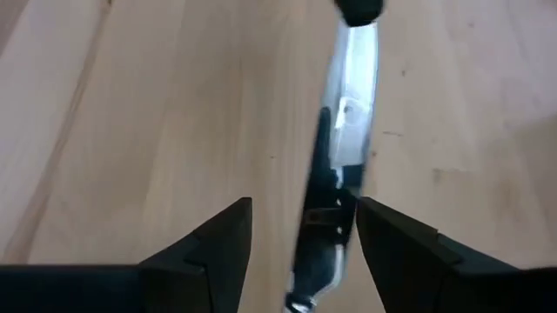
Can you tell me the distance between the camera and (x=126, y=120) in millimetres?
161

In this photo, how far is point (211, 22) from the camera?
20.1cm

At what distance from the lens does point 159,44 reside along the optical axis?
0.185 m

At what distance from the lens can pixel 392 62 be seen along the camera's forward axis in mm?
229

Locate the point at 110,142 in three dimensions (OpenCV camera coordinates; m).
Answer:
(-0.094, -0.009, 0.155)

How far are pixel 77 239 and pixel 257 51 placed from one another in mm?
157

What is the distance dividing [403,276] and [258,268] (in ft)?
0.302

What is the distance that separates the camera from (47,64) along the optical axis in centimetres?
16.2

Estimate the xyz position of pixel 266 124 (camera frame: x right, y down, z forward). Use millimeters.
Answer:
(-8, -21, 182)

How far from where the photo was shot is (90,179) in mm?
146

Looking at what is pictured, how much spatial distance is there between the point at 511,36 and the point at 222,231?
0.358 meters

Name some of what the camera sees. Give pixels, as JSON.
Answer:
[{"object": "slim silver table knife", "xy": [346, 148]}]

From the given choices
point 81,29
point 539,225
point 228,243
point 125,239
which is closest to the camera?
point 228,243

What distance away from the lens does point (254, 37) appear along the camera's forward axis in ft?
0.672

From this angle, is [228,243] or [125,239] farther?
[125,239]

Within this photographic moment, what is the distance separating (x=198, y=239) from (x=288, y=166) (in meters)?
0.111

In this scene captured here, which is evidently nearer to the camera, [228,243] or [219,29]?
[228,243]

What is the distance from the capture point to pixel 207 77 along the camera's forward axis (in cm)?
18.4
